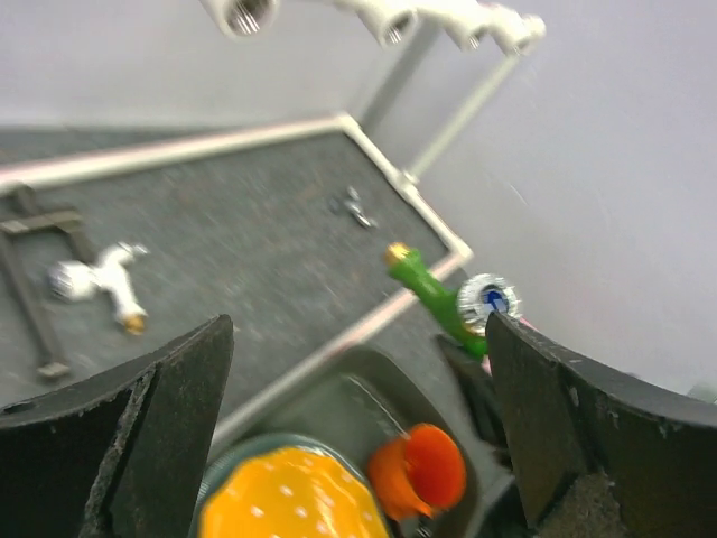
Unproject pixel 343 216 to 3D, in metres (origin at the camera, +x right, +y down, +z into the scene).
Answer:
(-0.038, -0.098, 0.785)

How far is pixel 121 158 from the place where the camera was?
22.94 inches

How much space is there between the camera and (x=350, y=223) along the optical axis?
0.784 metres

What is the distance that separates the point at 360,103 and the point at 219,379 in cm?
92.5

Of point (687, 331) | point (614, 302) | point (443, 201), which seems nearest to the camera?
point (687, 331)

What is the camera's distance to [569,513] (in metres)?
0.091

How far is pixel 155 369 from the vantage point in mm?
97

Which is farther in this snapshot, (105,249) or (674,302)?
(674,302)

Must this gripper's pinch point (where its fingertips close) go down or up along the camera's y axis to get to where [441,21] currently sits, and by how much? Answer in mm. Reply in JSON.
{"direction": "up", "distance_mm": 265}

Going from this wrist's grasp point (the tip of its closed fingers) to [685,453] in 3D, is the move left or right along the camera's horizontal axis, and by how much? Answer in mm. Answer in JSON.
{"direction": "right", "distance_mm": 45}

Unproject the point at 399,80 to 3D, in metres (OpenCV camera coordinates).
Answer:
(0.074, -0.409, 0.934)

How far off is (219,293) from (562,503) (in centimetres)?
52.8

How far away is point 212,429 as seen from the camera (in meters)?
0.131

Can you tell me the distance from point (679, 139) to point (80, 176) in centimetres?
83.2

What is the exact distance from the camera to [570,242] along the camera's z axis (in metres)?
0.780

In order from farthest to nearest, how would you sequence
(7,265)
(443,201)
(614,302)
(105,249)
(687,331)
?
(443,201), (614,302), (687,331), (105,249), (7,265)

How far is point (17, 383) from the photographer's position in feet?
1.320

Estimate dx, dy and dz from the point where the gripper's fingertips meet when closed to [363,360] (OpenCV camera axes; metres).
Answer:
(0.000, 0.097, 0.424)

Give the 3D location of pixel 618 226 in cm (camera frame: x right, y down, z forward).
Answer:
(42.2, -7.4, 72.3)

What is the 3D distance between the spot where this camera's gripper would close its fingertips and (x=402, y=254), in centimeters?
16.8

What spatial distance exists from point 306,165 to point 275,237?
0.669 feet

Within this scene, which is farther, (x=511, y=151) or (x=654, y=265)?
(x=511, y=151)

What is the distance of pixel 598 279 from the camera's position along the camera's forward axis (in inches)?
29.98

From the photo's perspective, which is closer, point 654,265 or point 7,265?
point 7,265

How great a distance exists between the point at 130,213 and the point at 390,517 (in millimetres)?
492

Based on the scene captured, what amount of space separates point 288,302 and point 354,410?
0.569 ft

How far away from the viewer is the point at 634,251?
714 mm
